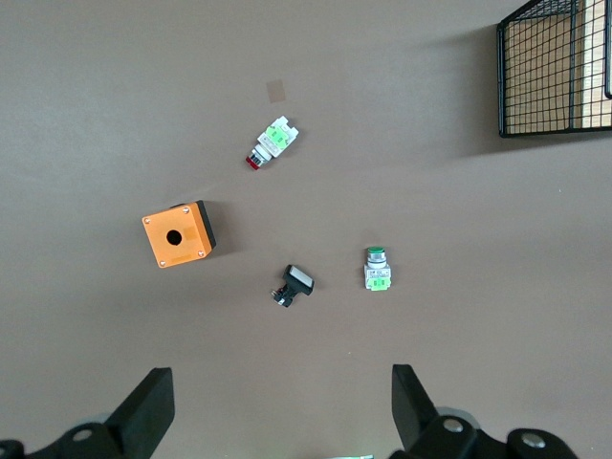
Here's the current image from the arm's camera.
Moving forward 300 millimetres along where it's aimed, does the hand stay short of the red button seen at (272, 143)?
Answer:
Yes
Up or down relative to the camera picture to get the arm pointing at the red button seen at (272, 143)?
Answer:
Up
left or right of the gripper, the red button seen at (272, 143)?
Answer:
Left
